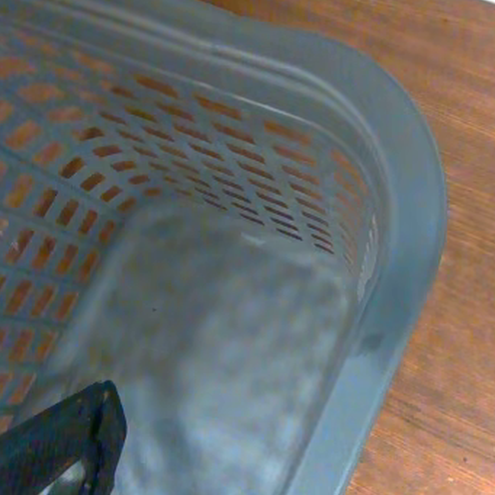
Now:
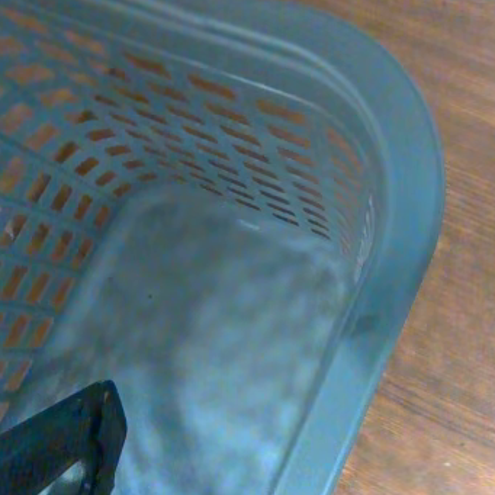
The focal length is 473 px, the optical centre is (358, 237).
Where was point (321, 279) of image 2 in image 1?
[324, 293]
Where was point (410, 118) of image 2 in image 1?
[413, 139]
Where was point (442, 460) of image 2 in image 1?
[444, 476]
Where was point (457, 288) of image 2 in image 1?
[460, 302]
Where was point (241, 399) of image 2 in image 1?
[244, 414]
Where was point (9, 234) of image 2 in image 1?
[15, 249]
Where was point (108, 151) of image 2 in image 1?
[114, 167]
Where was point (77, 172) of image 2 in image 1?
[83, 187]
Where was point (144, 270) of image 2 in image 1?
[148, 284]
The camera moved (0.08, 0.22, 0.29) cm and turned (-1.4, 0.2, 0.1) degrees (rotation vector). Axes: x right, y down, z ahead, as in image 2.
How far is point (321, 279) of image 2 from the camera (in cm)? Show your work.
Match in image 1: (324, 293)
Lens distortion: small
Corrected for the turn = (324, 293) rotated by (1.4, -0.2, -0.1) degrees = (323, 281)
Parallax in x = 323 − 321 = 2 px, too small to triangulate
Depth ≈ 40.1 cm
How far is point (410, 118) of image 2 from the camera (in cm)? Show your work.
Match in image 1: (413, 139)
Lens distortion: small
Corrected for the turn = (413, 139) rotated by (1.4, -0.2, -0.1) degrees = (411, 127)
Parallax in y = 127 − 118 = 9 px, too small to triangulate
Depth ≈ 14.6 cm
